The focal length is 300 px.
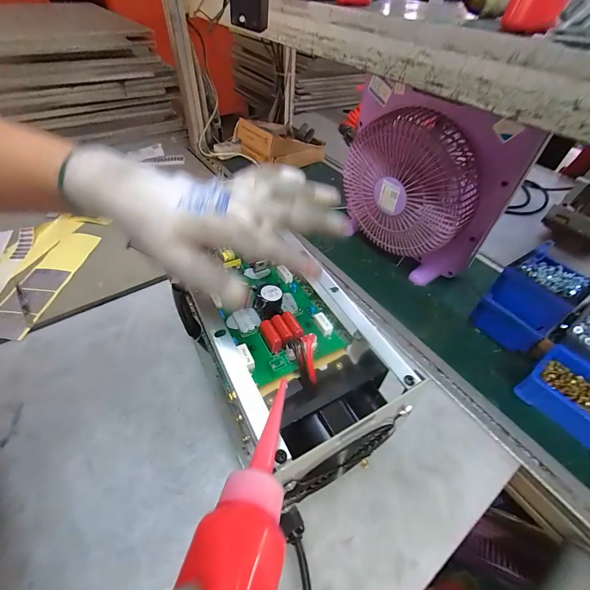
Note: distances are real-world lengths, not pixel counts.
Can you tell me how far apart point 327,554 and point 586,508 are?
33.6cm

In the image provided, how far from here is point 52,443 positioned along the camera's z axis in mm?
391

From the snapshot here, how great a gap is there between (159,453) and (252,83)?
62.63 inches

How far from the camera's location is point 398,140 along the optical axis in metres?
0.494

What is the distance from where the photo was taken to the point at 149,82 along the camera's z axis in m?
0.839

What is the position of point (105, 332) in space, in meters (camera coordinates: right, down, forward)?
(-0.328, 0.065, 0.513)

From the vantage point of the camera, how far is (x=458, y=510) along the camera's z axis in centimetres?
36.1

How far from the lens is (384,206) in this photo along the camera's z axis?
22.66 inches

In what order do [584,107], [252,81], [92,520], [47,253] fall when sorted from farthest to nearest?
[252,81] > [47,253] > [92,520] > [584,107]

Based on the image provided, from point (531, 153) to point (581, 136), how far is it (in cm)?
17.1

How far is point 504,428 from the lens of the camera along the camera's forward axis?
1.439 feet

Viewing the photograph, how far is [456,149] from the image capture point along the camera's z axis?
1.459 feet

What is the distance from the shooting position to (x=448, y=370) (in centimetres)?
49.6

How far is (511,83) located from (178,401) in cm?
54.4

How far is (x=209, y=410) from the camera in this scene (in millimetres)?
422

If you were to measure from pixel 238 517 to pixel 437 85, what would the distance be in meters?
0.439

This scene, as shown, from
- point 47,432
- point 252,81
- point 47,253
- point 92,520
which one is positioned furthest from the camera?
point 252,81

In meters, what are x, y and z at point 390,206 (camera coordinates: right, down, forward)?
(0.182, -0.168, 0.564)

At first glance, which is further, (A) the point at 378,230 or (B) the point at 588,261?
(B) the point at 588,261

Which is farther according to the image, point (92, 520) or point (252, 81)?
point (252, 81)

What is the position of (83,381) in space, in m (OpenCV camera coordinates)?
(-0.319, 0.131, 0.450)

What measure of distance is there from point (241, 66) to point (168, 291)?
1.331m
